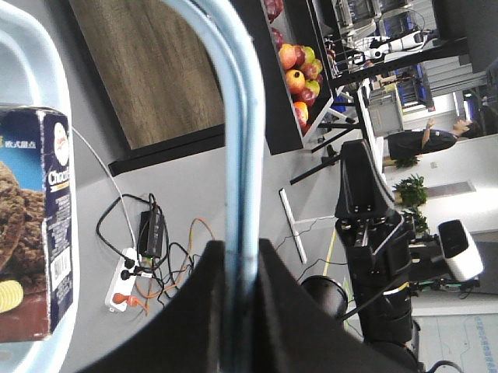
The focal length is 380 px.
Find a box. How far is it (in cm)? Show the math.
Pixel: (35, 178)
Endpoints: (36, 108), (36, 339)
Size in pixels = 339 - 108 = 231 px
True size: about 12.0 cm
Distance from the camera = focal length * true size / size in pixels = 380 * 12.0 / 231 = 19.7 cm
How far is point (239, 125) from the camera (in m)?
0.096
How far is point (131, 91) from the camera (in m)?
1.281
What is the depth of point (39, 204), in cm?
19.8
